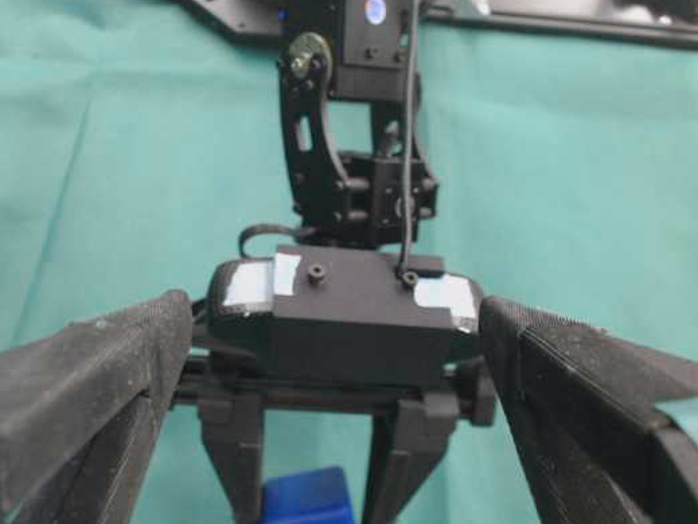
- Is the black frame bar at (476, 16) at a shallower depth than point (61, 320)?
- nope
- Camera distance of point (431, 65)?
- Somewhere near 65.0 cm.
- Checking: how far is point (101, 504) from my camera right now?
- Looks like 12.6 cm.
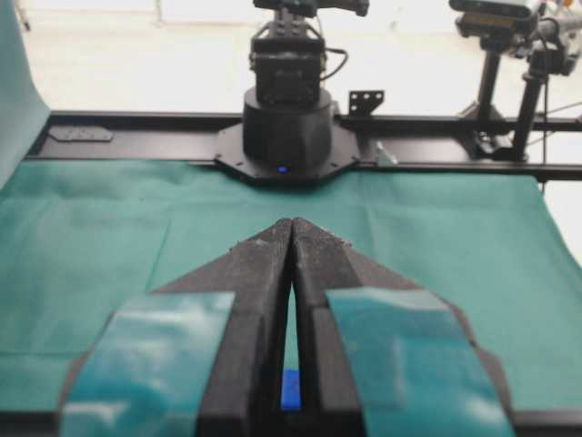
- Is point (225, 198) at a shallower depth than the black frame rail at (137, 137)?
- yep
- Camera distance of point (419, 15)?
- Somewhere near 363.8 cm.
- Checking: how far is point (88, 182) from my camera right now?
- Looks like 75.3 cm.
